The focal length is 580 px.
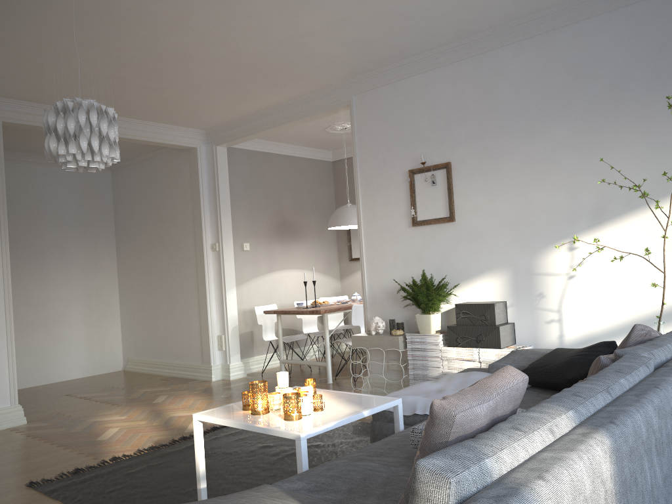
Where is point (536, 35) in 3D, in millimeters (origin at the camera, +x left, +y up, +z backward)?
(-1399, 1577, -4059)

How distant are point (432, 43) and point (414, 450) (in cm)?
328

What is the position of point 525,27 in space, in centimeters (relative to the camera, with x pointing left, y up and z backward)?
(-133, 164, -407)

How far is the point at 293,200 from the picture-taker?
24.9 ft

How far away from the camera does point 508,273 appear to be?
14.0 ft

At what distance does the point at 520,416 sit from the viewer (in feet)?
4.69

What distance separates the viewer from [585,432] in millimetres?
1407

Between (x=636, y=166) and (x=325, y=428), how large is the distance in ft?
8.79

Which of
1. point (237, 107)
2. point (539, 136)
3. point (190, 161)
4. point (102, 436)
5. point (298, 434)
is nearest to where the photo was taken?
point (298, 434)

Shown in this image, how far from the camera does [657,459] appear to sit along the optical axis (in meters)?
1.67

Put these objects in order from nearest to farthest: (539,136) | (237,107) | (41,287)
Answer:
(539,136), (237,107), (41,287)

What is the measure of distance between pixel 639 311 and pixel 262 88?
11.5 feet

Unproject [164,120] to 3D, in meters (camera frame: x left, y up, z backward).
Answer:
(1.76, 1.44, -5.97)

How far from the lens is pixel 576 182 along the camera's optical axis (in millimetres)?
3922

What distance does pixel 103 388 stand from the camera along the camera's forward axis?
6.45 metres

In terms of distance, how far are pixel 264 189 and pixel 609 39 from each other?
4405 mm

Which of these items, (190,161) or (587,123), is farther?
(190,161)

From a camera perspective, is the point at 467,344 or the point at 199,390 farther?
the point at 199,390

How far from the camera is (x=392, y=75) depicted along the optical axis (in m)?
4.84

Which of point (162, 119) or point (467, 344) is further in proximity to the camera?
point (162, 119)

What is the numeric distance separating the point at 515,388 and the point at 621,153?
2.76 meters

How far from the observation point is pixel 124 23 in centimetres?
371

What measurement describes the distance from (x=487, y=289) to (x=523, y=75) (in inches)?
61.4
